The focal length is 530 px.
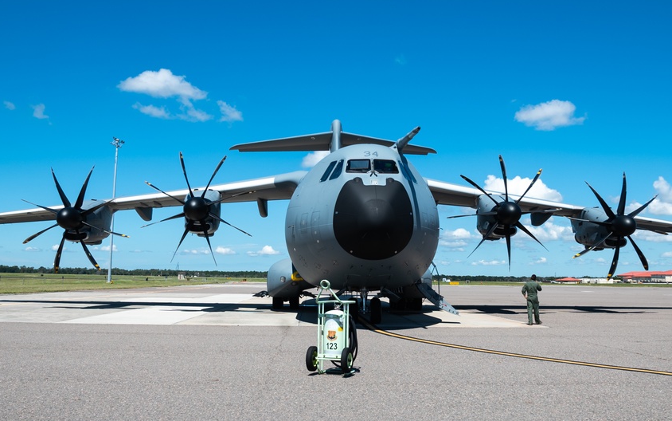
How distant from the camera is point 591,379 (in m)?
6.61

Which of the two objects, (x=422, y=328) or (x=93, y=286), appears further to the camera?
(x=93, y=286)

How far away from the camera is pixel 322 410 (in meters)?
5.10

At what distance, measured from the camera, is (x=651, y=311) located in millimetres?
21040

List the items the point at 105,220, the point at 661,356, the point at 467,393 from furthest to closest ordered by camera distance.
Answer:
the point at 105,220, the point at 661,356, the point at 467,393

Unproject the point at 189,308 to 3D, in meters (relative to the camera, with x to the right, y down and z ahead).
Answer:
(-5.25, 3.52, 19.13)

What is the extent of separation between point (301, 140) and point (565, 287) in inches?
2546

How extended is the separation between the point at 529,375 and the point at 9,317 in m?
13.7

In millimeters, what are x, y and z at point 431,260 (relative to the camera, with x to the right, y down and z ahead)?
(2232, 1167, 12461)

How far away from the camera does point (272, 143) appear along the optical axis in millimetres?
18134

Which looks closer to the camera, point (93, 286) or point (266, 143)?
point (266, 143)

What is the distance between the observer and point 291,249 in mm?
13390

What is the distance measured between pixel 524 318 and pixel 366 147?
27.9 feet

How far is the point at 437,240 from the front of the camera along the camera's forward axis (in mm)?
12517

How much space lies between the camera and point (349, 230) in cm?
1080

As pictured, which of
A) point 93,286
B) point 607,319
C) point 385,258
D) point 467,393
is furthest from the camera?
point 93,286

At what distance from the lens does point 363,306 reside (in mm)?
18174

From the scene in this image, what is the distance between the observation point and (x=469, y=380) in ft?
21.3

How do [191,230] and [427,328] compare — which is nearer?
[427,328]

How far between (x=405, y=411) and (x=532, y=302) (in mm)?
10685

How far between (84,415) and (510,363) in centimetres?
571

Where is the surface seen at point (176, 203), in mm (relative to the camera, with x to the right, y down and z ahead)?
(-6121, -260, 20480)

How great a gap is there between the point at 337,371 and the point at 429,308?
13687 millimetres
